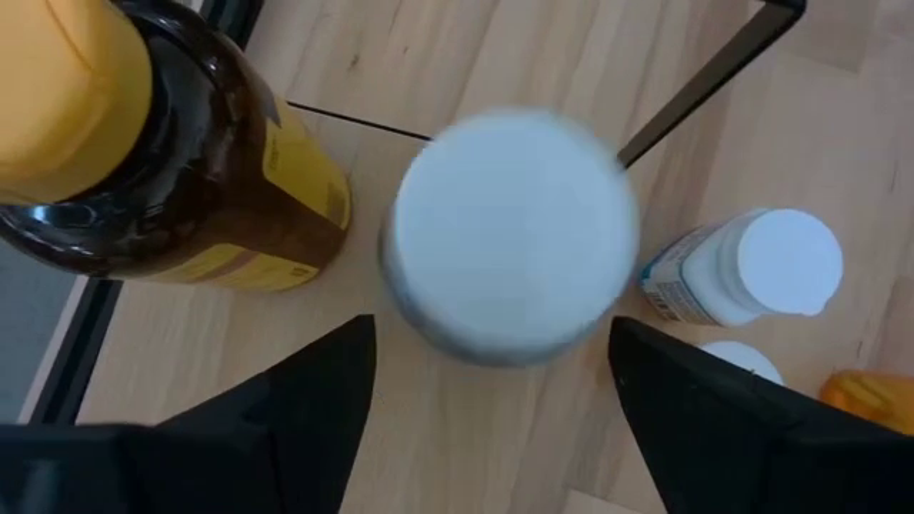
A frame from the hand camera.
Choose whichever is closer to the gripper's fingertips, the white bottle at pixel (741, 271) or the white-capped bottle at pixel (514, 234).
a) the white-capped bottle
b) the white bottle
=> a)
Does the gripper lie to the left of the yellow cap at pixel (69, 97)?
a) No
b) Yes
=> a)
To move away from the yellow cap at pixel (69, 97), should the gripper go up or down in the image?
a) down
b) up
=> a)
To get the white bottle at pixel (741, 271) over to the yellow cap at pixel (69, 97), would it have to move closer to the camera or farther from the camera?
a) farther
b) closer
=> b)
